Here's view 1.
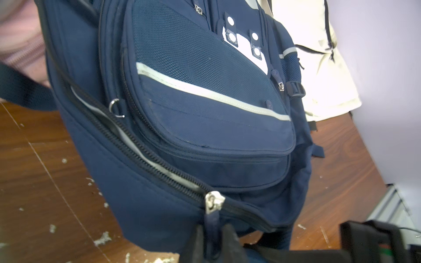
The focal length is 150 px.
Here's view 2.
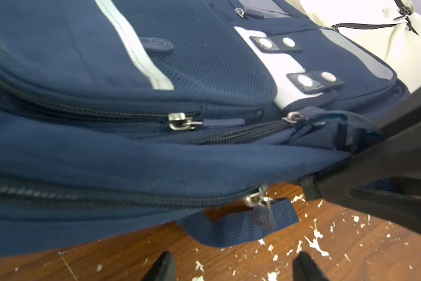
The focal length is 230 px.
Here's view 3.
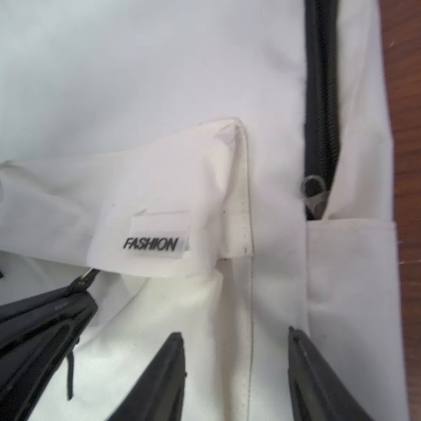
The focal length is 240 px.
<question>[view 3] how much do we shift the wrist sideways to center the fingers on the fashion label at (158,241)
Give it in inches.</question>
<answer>I'd say 1.3 in to the left.</answer>
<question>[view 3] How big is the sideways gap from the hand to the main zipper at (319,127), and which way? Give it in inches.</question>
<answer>Should be 1.8 in to the right.</answer>
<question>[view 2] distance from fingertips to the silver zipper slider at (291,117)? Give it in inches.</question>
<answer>The silver zipper slider at (291,117) is 2.6 in away.</answer>
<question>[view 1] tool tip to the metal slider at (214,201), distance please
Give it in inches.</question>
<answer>It measures 0.7 in.</answer>
